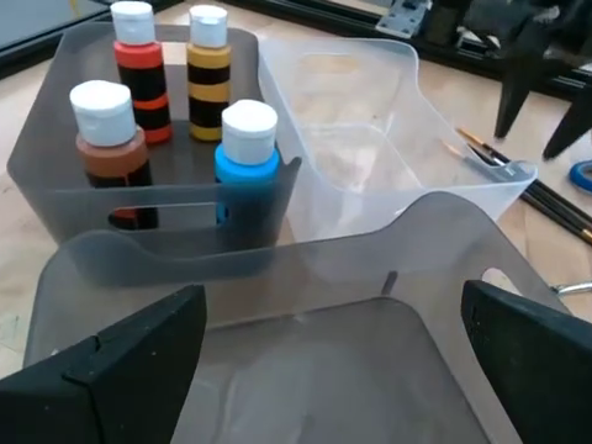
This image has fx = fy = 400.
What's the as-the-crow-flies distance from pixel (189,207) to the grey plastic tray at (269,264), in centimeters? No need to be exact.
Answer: approx 5 centimeters
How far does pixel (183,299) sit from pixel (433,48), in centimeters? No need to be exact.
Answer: That's roughly 57 centimeters.
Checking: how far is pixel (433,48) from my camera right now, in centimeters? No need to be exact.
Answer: About 56 centimeters from the camera.
